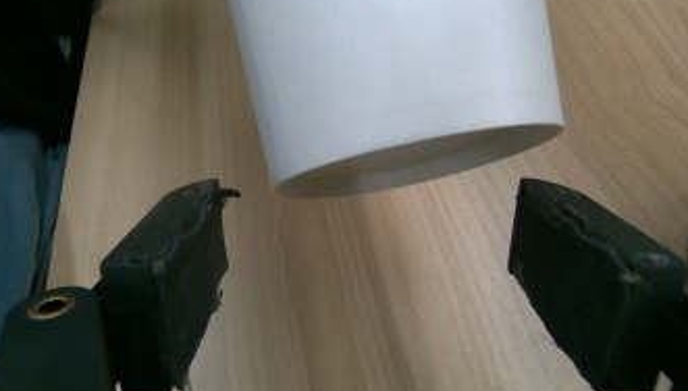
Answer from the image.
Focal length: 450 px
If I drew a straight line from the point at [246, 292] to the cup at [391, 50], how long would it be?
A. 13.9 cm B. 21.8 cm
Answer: A
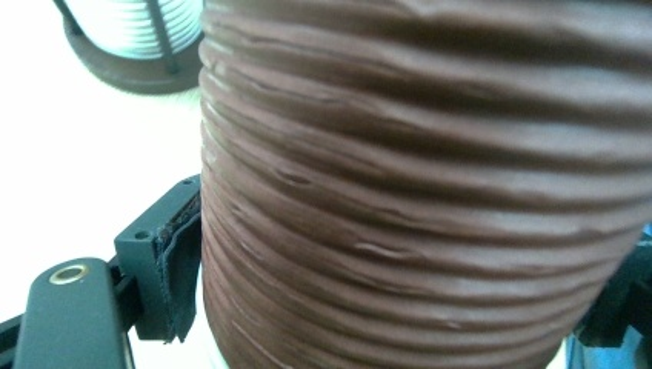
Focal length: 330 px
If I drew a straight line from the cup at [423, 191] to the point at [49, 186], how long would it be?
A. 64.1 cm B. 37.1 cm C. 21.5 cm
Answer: C
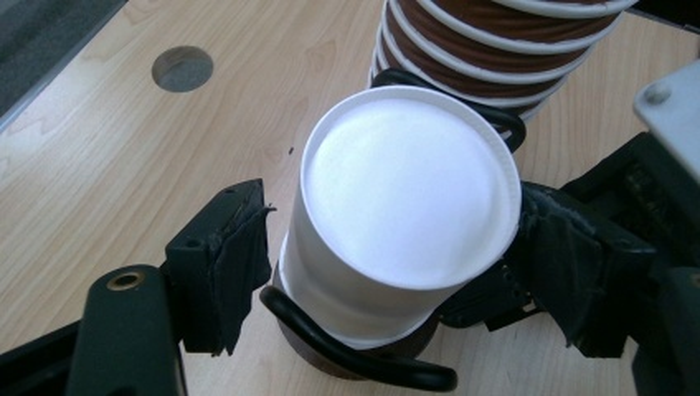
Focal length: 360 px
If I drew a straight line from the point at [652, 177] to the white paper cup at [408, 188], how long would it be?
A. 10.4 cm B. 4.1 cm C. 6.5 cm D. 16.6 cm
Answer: A
